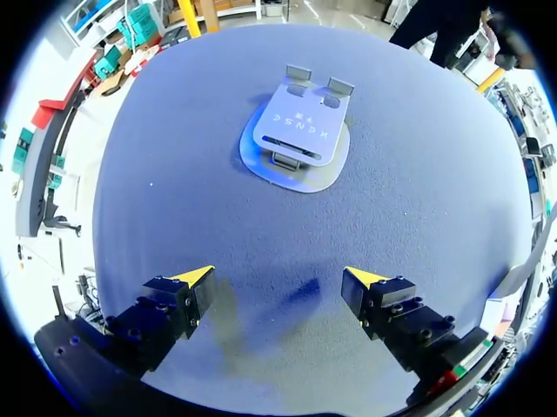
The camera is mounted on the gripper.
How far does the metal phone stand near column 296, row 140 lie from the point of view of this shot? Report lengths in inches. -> 4.7
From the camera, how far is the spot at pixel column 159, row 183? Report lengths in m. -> 0.131
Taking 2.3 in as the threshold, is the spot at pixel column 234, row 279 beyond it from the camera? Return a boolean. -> True
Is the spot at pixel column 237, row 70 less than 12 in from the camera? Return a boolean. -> True
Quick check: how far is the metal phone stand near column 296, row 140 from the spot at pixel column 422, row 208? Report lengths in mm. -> 129
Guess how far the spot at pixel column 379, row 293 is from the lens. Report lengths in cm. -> 6.2
